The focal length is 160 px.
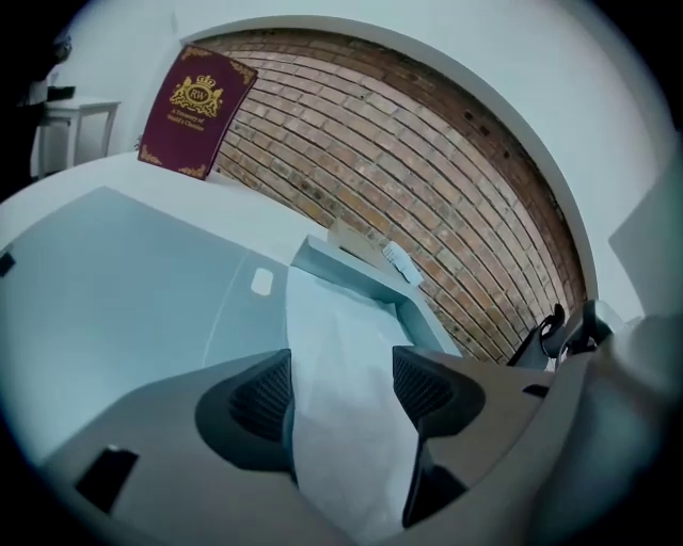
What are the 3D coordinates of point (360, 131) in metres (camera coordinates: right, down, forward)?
(0.060, -0.470, 0.440)

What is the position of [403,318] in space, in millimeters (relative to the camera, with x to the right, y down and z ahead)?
(105, 81, 260)

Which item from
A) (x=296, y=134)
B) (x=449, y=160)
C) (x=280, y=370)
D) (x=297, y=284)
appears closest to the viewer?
(x=280, y=370)

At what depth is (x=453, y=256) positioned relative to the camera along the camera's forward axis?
0.510 m

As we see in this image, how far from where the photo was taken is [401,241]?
53.8cm

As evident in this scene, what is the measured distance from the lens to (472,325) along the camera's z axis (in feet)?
1.872

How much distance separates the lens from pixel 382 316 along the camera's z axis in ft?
0.829

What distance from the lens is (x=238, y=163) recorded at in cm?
55.9

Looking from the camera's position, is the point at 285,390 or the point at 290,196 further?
the point at 290,196

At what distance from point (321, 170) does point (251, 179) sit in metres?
0.319

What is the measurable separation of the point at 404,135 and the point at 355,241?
1.423ft

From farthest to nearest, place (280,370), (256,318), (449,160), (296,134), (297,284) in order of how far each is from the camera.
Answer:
(296,134) > (449,160) > (297,284) > (256,318) > (280,370)

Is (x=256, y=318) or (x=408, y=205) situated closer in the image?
(x=256, y=318)

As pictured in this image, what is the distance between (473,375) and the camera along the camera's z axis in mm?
38

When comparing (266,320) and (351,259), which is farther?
(351,259)

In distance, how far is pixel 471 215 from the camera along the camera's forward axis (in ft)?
1.478

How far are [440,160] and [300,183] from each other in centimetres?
49.2

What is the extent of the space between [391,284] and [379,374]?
4.68 inches

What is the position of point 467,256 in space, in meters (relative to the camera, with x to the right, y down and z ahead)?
(0.453, -0.054, 0.496)

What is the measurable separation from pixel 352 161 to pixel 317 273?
466 millimetres

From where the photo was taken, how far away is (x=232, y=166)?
0.570 meters

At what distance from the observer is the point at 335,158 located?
0.489 m

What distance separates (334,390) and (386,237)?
20.03 inches
